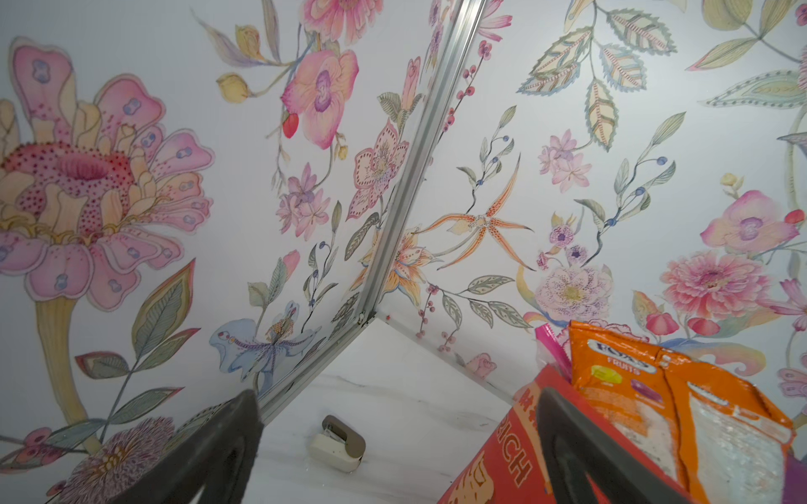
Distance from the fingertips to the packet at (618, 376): 16 centimetres.
